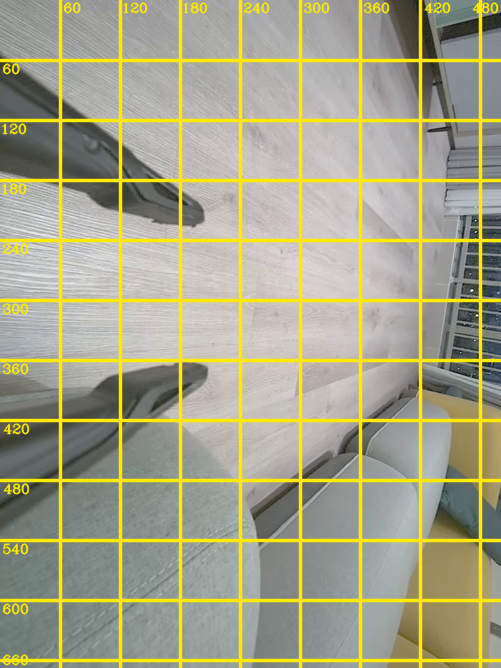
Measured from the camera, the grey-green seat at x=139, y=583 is 20 centimetres away.
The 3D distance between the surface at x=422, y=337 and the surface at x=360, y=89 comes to 256 centimetres.
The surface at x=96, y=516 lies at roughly 22 centimetres from the camera.
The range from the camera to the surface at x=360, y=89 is 118 centimetres.
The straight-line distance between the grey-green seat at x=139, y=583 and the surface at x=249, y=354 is 69 centimetres.
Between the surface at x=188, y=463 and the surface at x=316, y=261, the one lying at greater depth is the surface at x=316, y=261.
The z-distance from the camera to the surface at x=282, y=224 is 91 centimetres.
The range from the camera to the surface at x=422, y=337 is 324 centimetres.
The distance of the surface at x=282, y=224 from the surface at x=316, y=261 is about 26 centimetres.
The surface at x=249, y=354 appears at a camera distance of 89 centimetres.
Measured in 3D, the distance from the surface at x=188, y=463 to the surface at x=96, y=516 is 9 centimetres.
